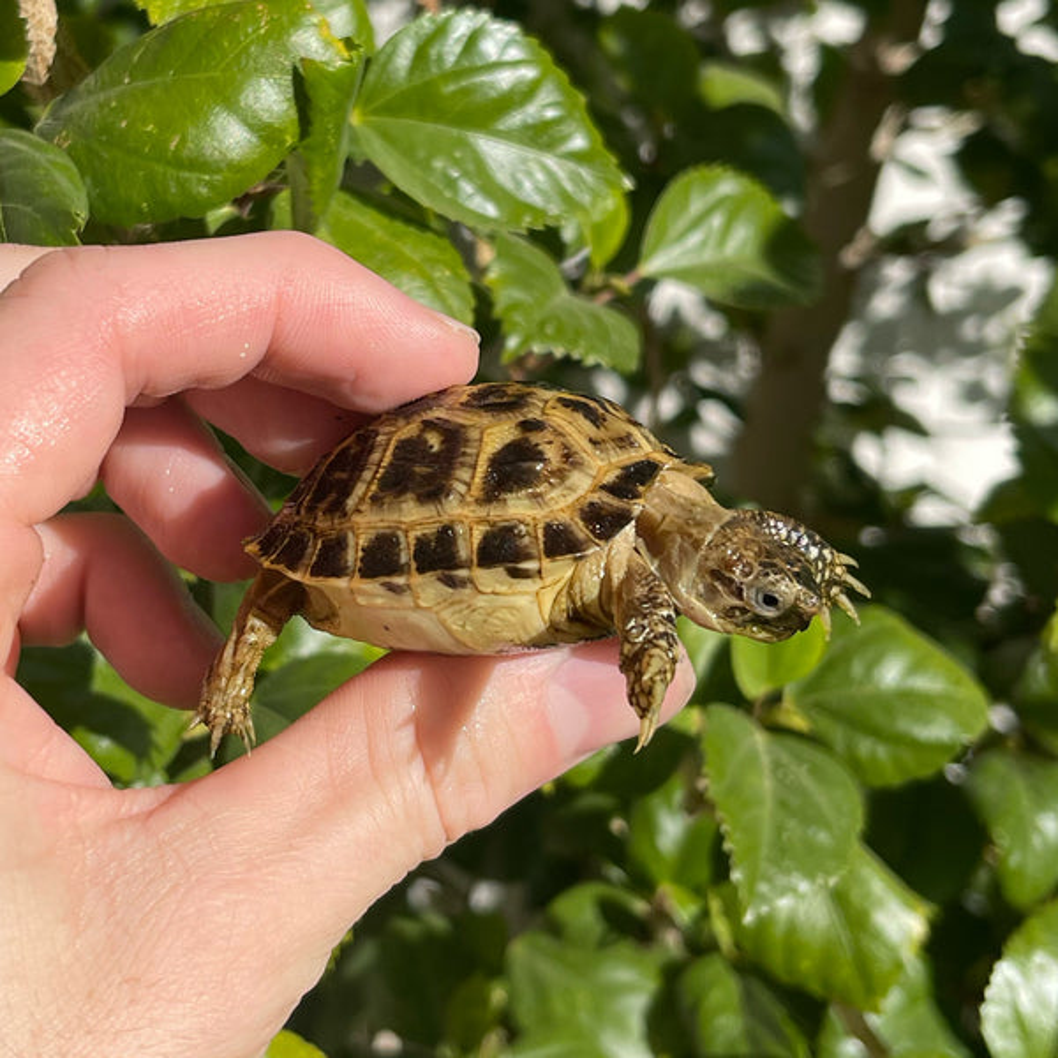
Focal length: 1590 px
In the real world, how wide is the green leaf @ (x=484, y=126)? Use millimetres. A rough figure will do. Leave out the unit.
33
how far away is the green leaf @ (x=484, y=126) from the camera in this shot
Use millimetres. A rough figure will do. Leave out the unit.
271
